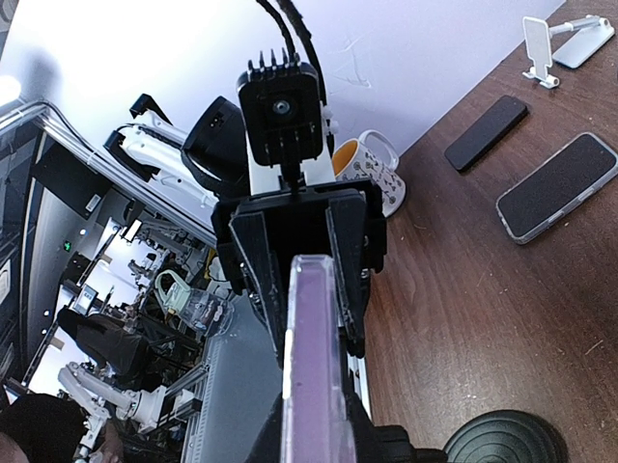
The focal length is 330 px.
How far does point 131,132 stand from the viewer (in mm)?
358

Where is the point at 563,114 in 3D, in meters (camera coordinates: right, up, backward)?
(0.325, 0.151, -0.324)

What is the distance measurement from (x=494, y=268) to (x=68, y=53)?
2.864ft

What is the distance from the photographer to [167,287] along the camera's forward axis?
2.722 ft

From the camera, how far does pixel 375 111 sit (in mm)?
619

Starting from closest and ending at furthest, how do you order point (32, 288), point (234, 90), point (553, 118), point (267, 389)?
point (553, 118) → point (267, 389) → point (234, 90) → point (32, 288)

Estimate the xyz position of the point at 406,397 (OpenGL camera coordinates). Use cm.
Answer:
(9.9, -18.1, -31.2)

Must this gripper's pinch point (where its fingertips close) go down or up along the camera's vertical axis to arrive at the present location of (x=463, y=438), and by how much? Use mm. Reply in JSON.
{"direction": "down", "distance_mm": 130}

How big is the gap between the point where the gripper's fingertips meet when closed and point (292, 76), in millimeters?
123

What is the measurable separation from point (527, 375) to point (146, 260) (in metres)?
4.221

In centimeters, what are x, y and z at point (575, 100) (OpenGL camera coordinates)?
(34.3, 16.9, -31.1)

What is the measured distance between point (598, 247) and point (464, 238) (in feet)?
0.558

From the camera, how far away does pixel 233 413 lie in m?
0.560

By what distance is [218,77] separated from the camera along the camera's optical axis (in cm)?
57.0

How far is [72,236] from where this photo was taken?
3818mm

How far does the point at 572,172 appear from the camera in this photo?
0.891 feet

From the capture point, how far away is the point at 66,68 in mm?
526

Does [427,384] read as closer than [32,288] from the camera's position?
Yes

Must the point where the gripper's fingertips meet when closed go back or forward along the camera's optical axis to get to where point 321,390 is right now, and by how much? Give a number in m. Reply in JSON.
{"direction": "back", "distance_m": 0.038}

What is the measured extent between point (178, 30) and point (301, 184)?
0.535m

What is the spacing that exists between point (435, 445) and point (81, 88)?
2.887 ft

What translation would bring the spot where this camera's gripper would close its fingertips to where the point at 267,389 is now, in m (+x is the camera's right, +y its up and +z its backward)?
(-0.082, -0.223, -0.430)

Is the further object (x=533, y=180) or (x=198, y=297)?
(x=198, y=297)

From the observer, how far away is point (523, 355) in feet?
0.776

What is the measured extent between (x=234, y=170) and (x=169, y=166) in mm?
163

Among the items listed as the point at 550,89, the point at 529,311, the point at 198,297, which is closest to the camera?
the point at 529,311

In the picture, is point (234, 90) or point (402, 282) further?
point (234, 90)
